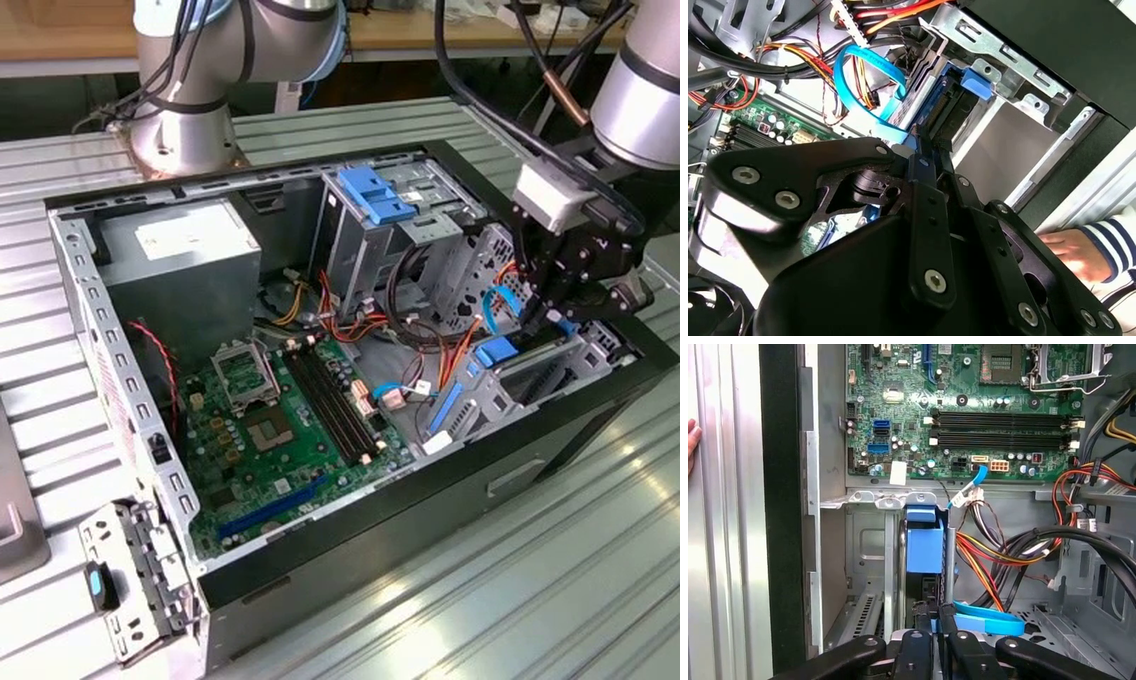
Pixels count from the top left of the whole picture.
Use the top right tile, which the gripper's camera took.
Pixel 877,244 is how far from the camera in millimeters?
Pixel 877,244 lies at roughly 76 millimeters from the camera.

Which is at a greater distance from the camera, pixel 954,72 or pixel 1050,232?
When pixel 954,72 and pixel 1050,232 are compared by camera distance, the farther is pixel 1050,232.

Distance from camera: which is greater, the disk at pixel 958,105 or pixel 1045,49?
Comparing pixel 1045,49 and the disk at pixel 958,105, the more distant object is the disk at pixel 958,105.

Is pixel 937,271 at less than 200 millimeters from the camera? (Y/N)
Y

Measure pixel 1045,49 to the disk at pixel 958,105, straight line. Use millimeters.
As the crow flies, pixel 1045,49 to the disk at pixel 958,105 is 51 millimeters.

